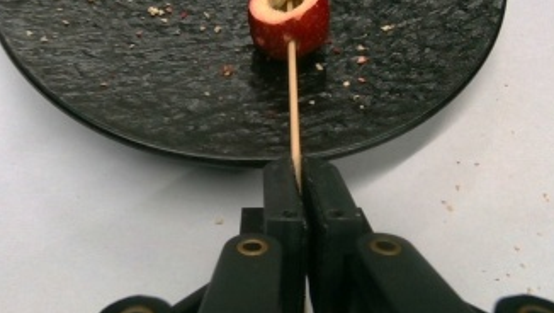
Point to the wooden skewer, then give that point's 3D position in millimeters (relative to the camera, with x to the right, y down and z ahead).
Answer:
(293, 101), at (5, -19, 126)

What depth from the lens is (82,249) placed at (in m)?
0.120

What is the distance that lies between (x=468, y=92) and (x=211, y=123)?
11.0 cm

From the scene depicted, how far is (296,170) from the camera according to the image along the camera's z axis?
102 millimetres

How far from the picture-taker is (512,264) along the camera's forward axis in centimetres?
13.1

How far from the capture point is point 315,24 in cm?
13.5

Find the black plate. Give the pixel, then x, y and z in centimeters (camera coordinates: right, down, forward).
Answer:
(109, 65), at (-6.0, -3.3, 13.1)

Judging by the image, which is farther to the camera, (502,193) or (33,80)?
(502,193)

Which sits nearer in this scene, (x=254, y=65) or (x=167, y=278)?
(x=167, y=278)

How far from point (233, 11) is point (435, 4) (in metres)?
0.083

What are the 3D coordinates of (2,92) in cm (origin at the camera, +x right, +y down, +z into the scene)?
(-10.9, -2.5, 14.1)

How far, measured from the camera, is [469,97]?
6.26 inches

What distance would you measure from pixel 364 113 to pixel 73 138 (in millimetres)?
107

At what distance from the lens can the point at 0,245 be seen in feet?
0.387

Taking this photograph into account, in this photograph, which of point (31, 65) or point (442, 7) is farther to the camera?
point (442, 7)

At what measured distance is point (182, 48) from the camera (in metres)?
0.143

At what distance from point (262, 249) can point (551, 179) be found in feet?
0.433

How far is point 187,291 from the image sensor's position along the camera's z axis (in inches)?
4.66

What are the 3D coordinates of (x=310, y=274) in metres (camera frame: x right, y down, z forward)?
(0.008, 0.027, 0.085)
